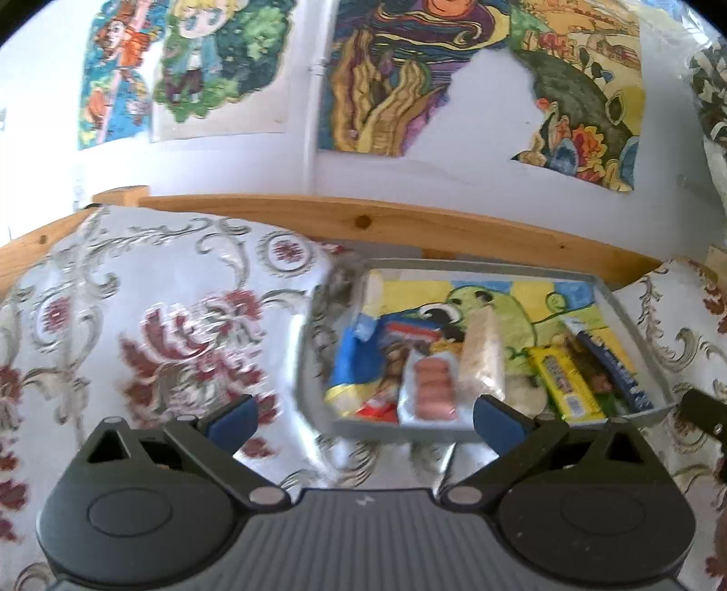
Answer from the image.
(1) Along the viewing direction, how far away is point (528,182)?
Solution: 17.7 inches
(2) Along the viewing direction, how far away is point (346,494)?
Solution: 2.3 inches
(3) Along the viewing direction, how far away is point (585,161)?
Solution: 16.4 inches
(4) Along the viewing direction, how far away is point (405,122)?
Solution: 16.9 inches
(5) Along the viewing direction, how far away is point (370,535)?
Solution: 1.8 inches
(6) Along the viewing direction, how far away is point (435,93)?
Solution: 15.9 inches
